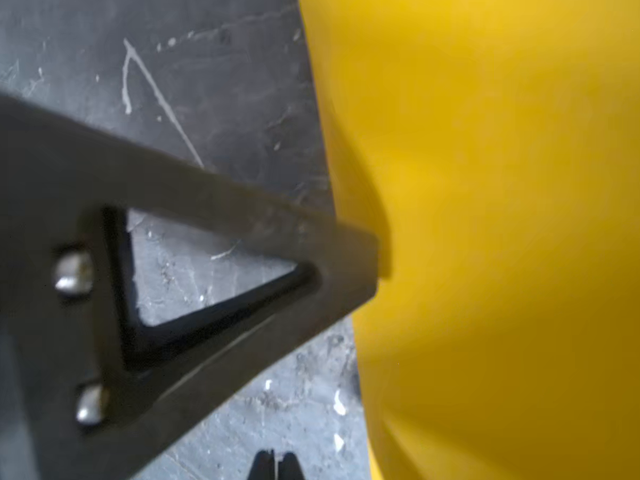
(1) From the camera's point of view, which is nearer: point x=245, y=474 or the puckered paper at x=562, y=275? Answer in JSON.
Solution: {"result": "puckered paper at x=562, y=275"}
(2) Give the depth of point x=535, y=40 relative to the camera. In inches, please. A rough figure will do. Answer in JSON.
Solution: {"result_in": 3}
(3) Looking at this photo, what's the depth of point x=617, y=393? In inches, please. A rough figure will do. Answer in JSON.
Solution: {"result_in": 3}
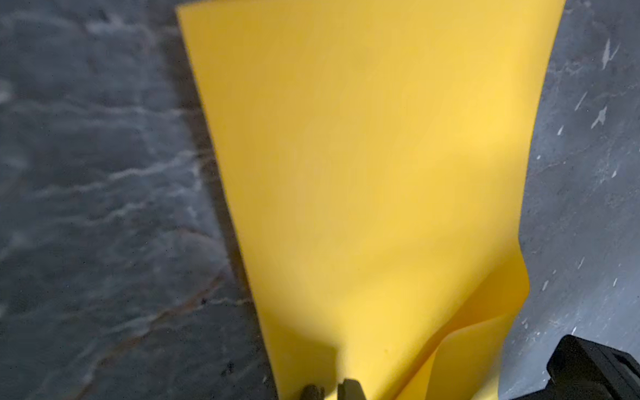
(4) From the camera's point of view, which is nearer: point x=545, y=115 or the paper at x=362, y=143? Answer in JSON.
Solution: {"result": "paper at x=362, y=143"}
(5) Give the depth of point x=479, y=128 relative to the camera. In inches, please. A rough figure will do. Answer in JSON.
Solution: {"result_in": 4}
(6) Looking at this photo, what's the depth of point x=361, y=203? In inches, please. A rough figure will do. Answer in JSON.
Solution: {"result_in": 3}
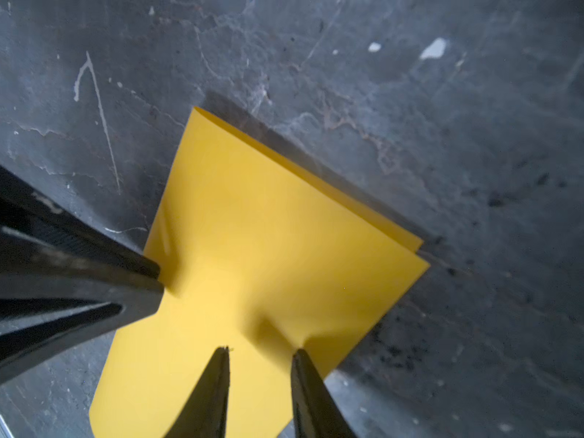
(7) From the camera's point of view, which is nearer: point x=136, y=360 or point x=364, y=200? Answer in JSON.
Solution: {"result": "point x=364, y=200"}
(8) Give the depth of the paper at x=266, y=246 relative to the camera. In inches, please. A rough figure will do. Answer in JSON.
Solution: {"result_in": 4}
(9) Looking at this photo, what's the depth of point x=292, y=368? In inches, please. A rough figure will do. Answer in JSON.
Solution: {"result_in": 4}
